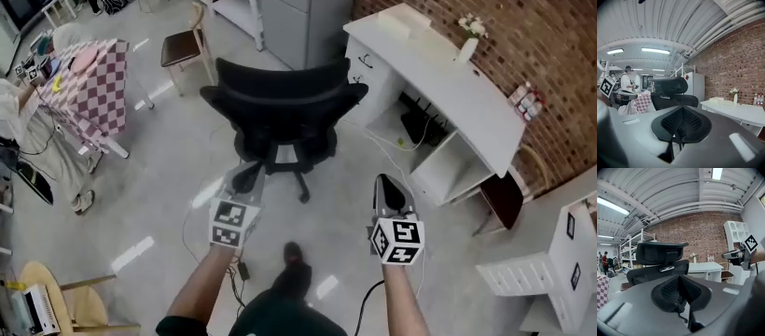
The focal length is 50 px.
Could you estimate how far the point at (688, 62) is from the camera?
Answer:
9.0 feet
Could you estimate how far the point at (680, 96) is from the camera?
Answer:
1.3 feet
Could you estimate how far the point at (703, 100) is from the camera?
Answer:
5.1 feet
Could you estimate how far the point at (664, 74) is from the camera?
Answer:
17.3 feet
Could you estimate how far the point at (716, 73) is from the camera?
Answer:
4.0 feet
